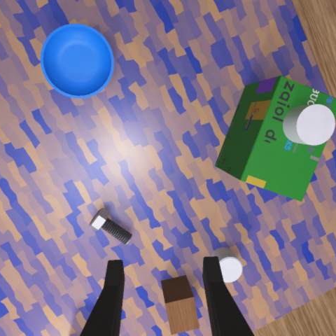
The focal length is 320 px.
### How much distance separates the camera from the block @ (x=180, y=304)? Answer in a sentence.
The block @ (x=180, y=304) sits about 14.7 inches away.

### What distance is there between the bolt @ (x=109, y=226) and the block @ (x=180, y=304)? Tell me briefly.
About 4.8 inches.

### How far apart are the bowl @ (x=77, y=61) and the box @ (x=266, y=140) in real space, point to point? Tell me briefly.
Estimated: 8.9 inches.

